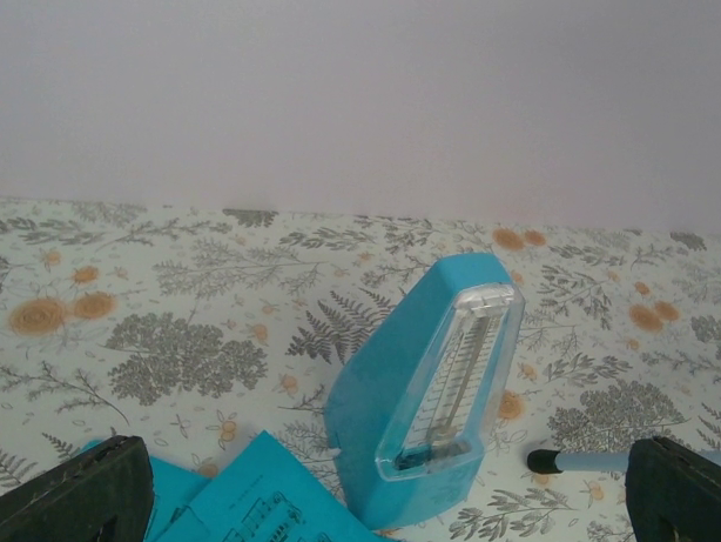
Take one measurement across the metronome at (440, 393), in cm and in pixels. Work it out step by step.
Real span ≈ 10.7 cm
Edge pixels: (347, 365), (496, 411)
Apparent span = √((496 − 347)² + (411 − 365)²) = 156 px
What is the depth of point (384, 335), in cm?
32.0
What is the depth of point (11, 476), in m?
0.33
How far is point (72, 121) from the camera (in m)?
0.46
